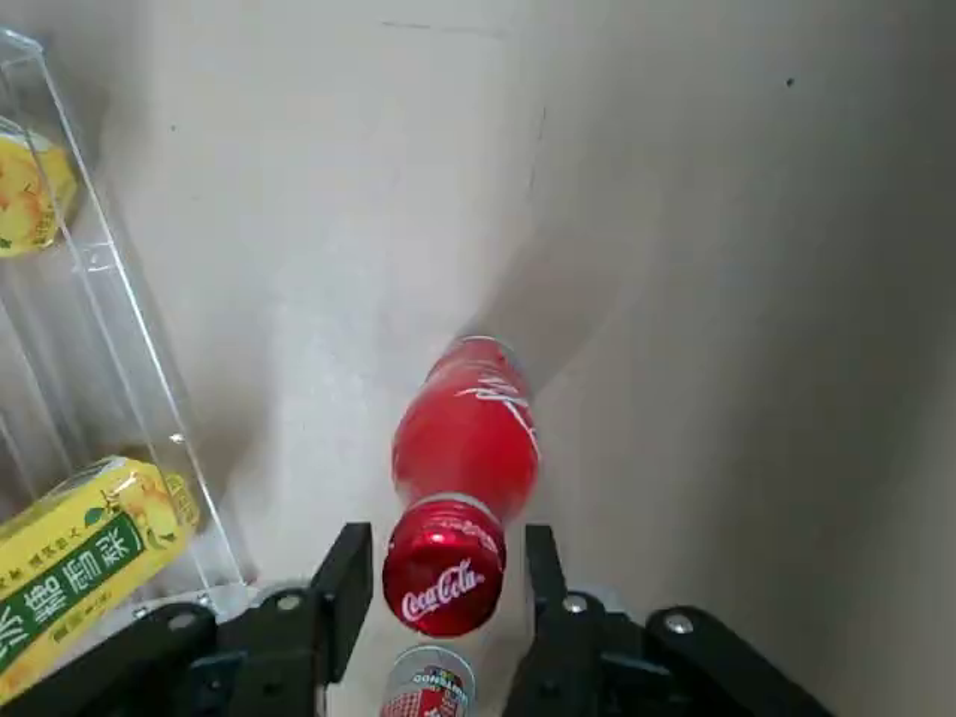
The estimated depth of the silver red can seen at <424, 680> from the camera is 32.2 cm.
